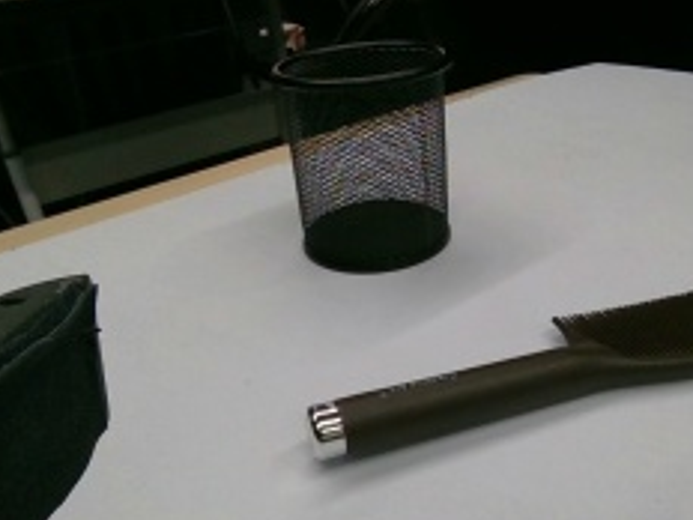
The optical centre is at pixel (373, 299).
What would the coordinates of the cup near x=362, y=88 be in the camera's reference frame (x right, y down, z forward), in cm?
-0.5, -9.3, 28.6
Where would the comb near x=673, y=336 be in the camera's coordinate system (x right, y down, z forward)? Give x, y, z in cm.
11.9, 1.5, 25.6
